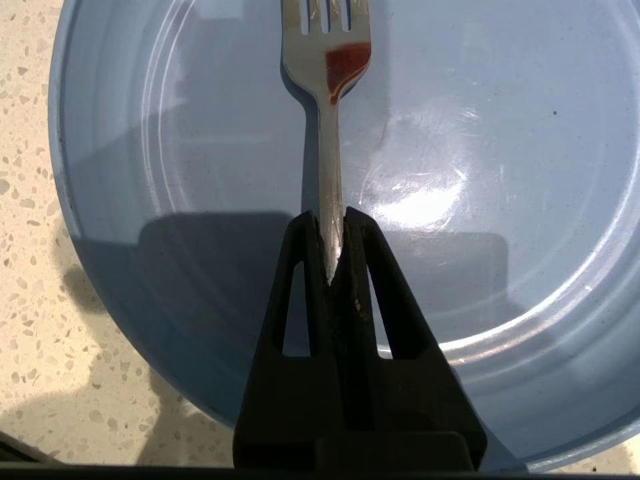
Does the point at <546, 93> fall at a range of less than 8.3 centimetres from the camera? no
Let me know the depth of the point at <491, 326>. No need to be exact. Somewhere near 18 centimetres.
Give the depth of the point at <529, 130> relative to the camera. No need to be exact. About 18 centimetres from the camera.
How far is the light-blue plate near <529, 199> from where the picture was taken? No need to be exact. About 18 centimetres from the camera.
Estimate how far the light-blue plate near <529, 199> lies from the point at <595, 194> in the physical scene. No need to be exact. Best guess: 3 centimetres.
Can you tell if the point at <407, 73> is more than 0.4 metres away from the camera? no
